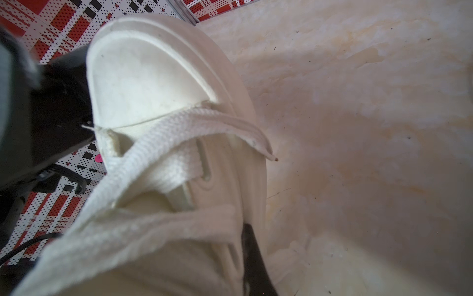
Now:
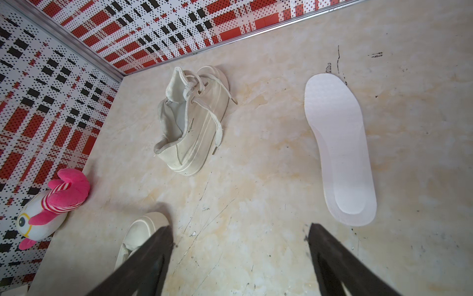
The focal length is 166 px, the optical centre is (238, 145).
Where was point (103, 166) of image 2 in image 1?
hidden
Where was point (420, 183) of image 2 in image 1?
out of view
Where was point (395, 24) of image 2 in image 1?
out of view
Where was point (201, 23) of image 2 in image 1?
out of view
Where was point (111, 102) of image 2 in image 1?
hidden
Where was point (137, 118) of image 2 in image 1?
hidden
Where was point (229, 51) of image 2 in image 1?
out of view
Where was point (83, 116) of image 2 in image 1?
hidden
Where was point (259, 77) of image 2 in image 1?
[377, 20]
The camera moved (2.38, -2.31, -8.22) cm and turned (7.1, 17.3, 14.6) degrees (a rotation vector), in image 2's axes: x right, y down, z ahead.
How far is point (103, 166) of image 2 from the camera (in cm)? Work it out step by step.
In image 1: hidden, so can't triangulate
Estimated depth ≈ 50.7 cm
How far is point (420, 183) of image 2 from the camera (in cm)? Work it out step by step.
In image 1: out of view, so can't triangulate
Estimated depth ≈ 21.1 cm
